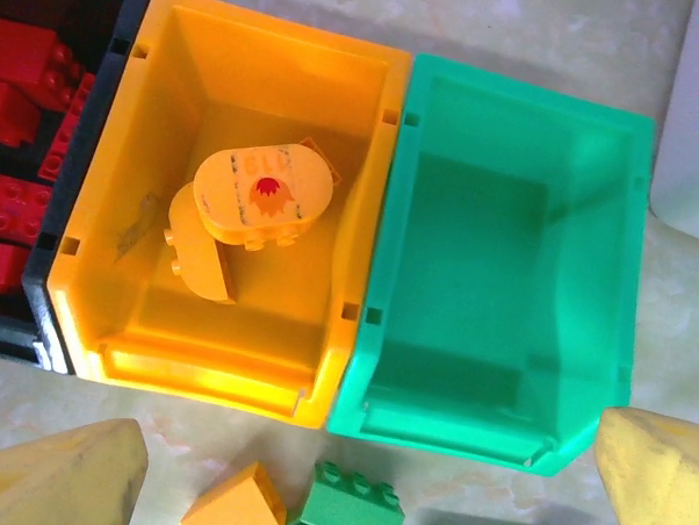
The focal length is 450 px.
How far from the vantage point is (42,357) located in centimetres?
21.1

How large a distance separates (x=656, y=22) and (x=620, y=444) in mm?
353

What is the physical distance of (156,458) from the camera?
0.245 meters

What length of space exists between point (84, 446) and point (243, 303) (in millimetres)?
179

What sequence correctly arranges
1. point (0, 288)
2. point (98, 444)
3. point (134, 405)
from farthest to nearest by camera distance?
point (134, 405), point (0, 288), point (98, 444)

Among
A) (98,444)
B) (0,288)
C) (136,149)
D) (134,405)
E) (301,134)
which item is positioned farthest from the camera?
(301,134)

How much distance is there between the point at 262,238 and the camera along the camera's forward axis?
0.221 metres

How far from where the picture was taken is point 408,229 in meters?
0.272

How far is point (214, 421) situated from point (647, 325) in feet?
0.881

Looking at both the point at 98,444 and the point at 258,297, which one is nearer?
the point at 98,444

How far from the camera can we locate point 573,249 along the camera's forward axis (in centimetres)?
24.1

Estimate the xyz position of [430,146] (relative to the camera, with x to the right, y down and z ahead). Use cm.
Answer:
(4.9, -7.0, 27.3)

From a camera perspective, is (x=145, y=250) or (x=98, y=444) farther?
(x=145, y=250)

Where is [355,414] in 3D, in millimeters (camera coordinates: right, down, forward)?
(3, 70, 210)

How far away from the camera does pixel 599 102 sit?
301 millimetres

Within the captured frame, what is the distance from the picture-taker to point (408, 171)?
0.649 ft

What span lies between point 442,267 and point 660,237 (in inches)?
5.91

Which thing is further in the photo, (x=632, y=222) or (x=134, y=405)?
(x=134, y=405)

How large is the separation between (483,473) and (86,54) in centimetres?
32.5

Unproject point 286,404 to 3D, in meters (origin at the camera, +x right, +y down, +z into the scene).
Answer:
(-0.030, 0.068, 0.219)

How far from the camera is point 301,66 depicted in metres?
0.224

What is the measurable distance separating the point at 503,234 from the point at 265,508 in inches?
7.91

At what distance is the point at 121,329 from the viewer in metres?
0.230
